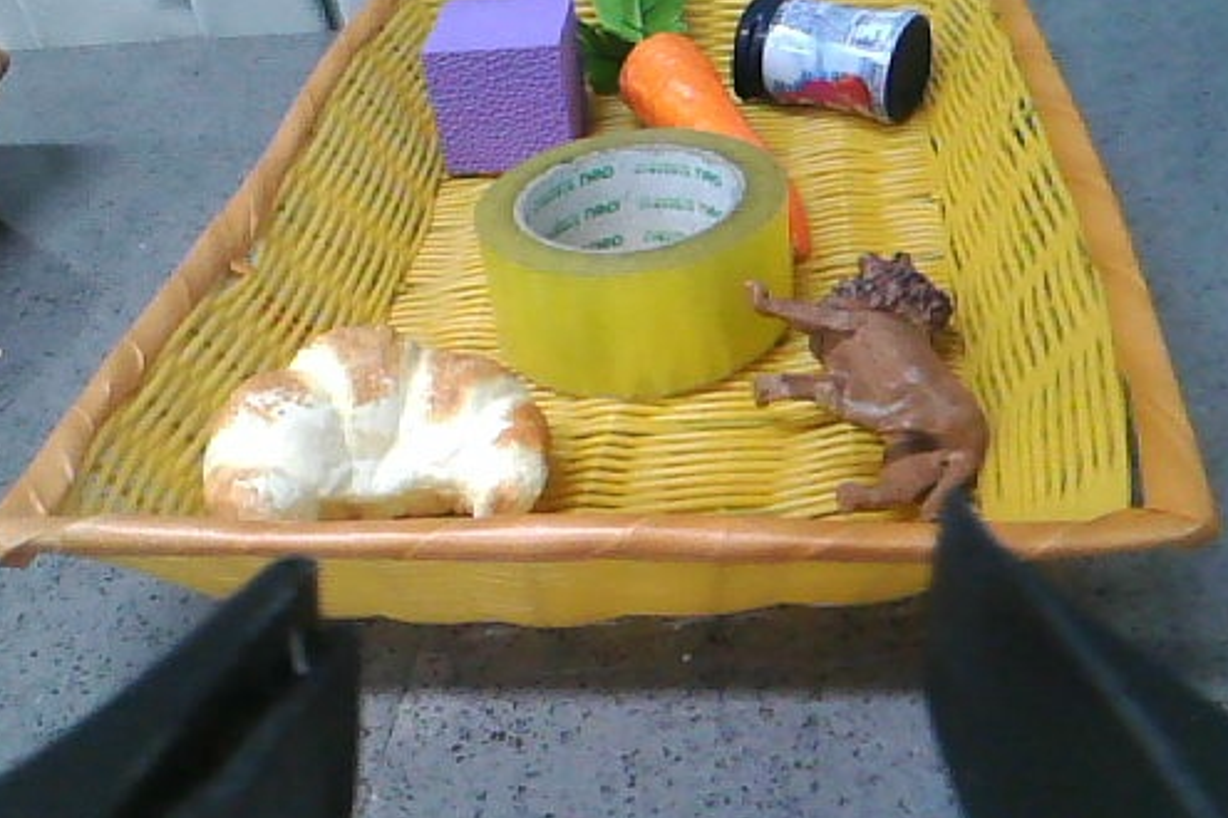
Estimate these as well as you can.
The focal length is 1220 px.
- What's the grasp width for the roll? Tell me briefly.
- The roll: about 10.4 cm.
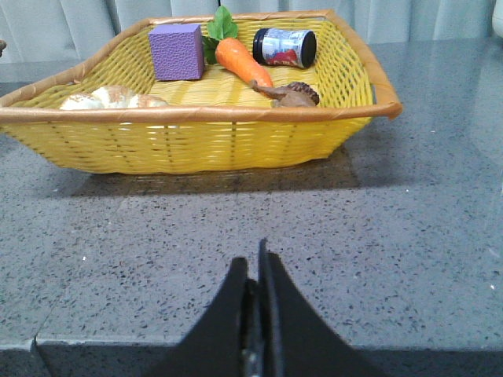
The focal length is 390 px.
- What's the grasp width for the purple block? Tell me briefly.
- The purple block: about 6.5 cm.
